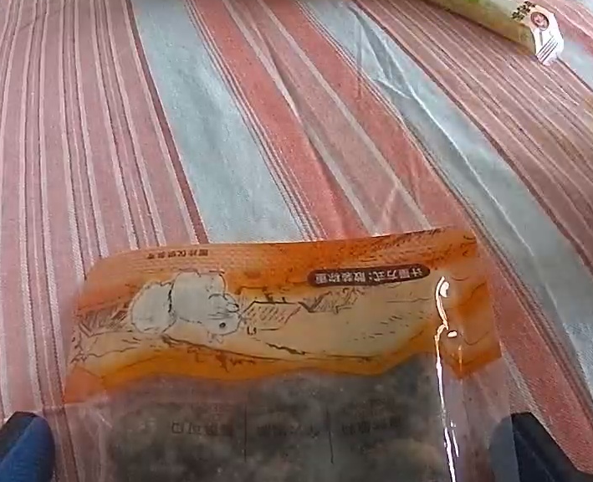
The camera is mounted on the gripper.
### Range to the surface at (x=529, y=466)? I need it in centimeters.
9.1cm from the camera.

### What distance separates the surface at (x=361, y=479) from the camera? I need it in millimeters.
I'd estimate 89mm.

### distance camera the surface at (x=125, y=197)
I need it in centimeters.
15.8cm or so.

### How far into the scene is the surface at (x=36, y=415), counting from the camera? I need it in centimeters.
Around 10.2cm.

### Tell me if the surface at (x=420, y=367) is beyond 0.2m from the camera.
no

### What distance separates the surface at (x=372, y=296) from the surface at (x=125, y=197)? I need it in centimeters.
approx 8.6cm

